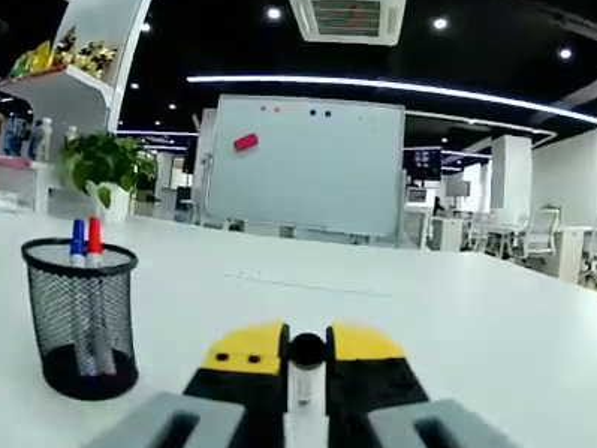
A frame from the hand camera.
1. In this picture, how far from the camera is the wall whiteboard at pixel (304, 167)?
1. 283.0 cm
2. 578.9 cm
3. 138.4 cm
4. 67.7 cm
3
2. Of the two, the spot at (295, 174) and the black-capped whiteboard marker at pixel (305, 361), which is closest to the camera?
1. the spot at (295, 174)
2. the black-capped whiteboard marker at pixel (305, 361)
2
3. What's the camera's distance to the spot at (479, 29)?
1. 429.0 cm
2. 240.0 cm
2
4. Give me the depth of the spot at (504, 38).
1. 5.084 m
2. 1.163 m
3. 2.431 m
3
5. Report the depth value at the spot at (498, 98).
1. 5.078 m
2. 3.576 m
2
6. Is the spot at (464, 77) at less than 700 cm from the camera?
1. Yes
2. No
1
